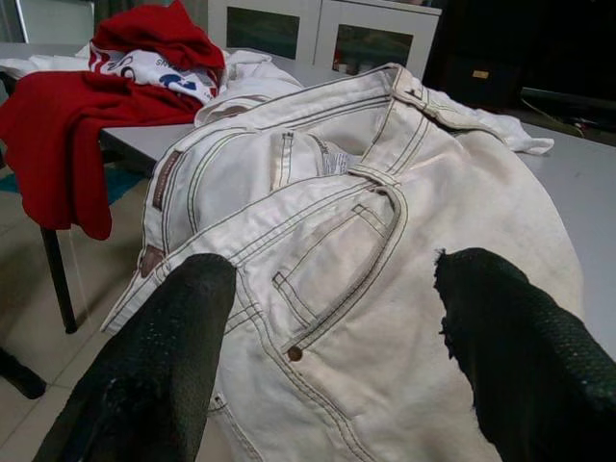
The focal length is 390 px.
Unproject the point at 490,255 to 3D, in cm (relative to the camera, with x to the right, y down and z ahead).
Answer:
(4.3, 0.6, 9.1)

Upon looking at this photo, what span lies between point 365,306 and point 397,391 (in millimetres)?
49

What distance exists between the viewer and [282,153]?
0.33 metres

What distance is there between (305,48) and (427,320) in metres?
1.33

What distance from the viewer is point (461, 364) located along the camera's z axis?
93 millimetres

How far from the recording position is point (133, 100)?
482 mm

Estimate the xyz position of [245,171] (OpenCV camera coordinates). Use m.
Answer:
(-0.048, -0.046, 0.311)

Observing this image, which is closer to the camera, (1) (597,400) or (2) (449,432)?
(1) (597,400)

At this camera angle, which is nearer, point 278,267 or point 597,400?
point 597,400

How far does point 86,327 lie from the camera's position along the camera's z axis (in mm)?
1152

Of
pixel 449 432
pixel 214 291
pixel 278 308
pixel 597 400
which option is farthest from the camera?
pixel 278 308

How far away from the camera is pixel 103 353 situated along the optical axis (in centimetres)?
6.4

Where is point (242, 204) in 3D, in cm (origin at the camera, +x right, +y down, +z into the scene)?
(-5.0, -1.9, 30.3)

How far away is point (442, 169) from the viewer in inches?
11.70

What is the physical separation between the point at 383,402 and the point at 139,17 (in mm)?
535

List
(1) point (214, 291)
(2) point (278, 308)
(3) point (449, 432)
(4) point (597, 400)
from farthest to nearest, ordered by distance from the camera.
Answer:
(2) point (278, 308) → (3) point (449, 432) → (1) point (214, 291) → (4) point (597, 400)

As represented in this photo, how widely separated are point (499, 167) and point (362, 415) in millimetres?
194

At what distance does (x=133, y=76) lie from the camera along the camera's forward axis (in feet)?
1.66

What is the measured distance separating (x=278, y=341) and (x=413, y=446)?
3.82 inches

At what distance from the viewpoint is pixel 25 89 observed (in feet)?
1.77

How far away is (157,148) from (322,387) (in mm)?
309

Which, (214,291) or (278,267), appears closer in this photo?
(214,291)

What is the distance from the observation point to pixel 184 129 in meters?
0.48
